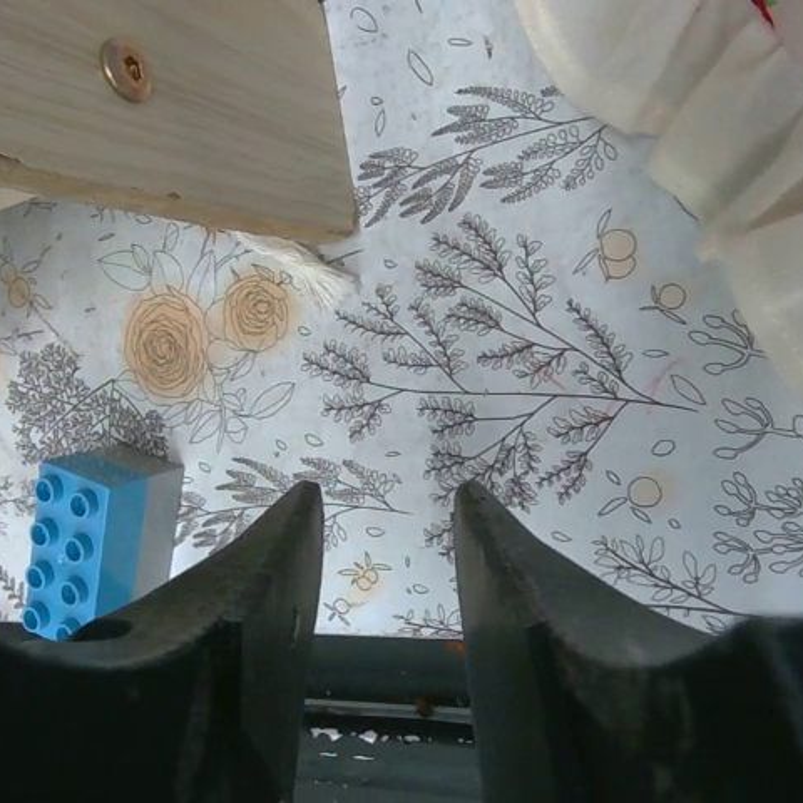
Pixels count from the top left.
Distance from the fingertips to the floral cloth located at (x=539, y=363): 8.3 cm.
